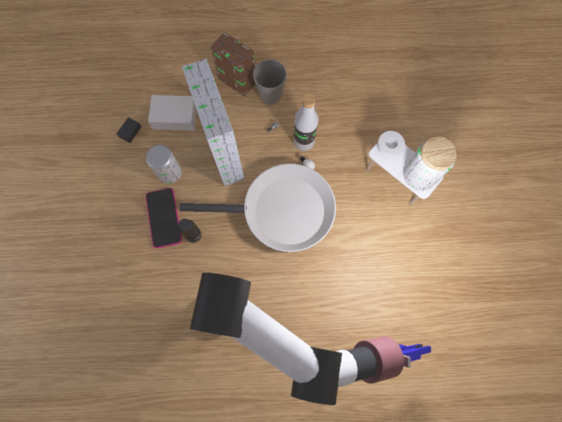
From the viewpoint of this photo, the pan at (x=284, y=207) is 120 centimeters away.
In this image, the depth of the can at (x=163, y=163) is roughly 111 centimeters.
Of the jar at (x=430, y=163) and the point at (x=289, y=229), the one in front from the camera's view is the jar at (x=430, y=163).
